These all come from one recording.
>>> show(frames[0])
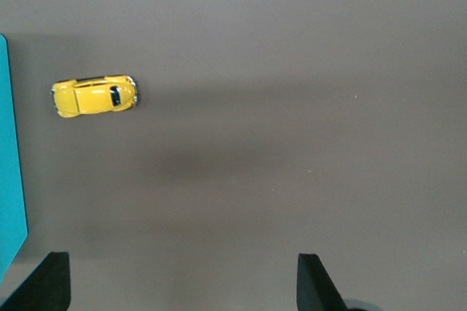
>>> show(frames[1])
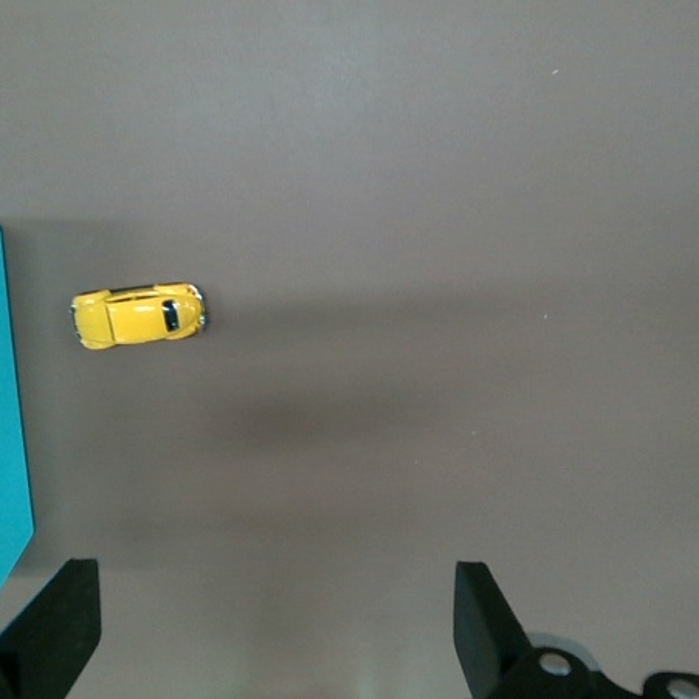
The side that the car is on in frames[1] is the left.
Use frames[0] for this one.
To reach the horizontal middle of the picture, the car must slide right.
